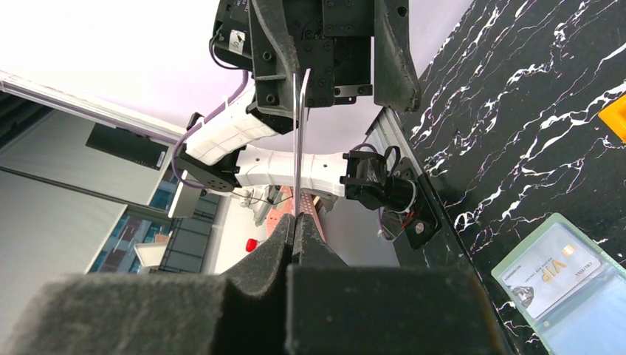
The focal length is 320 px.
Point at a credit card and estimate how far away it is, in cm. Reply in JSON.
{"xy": [557, 262], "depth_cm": 32.4}
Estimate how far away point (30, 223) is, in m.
2.565
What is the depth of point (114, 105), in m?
0.758
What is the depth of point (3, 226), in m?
2.481
